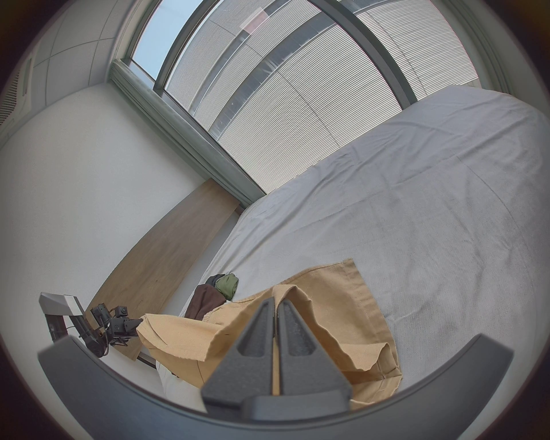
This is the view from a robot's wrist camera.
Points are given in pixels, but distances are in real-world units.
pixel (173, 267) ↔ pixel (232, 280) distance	59.9 centimetres
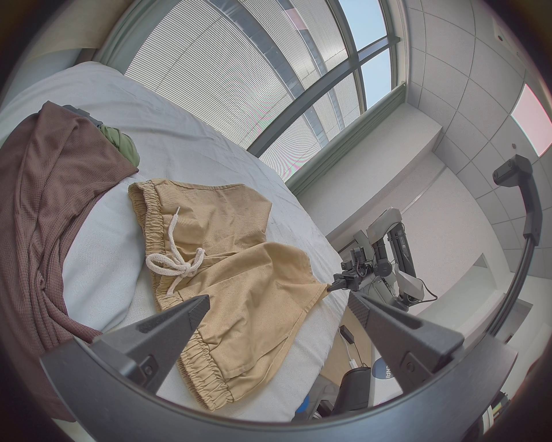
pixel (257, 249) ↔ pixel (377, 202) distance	276.2 centimetres
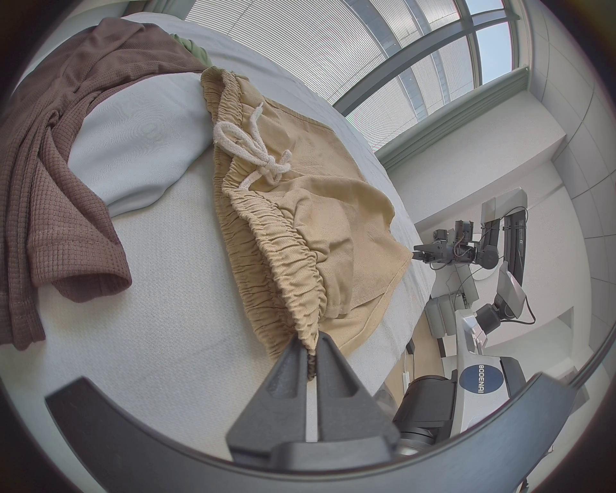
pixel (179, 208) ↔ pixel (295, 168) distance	17.6 centimetres
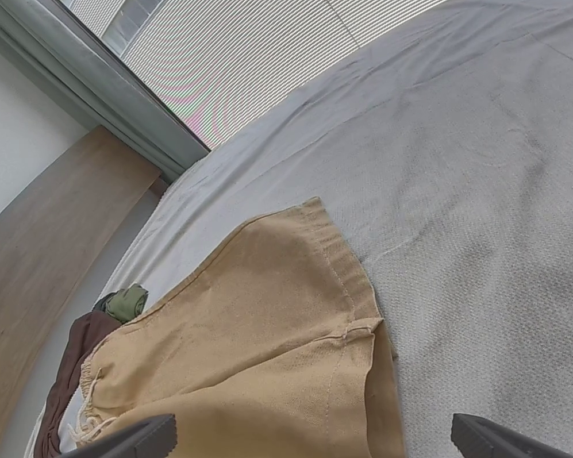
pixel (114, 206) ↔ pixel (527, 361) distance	139.5 centimetres
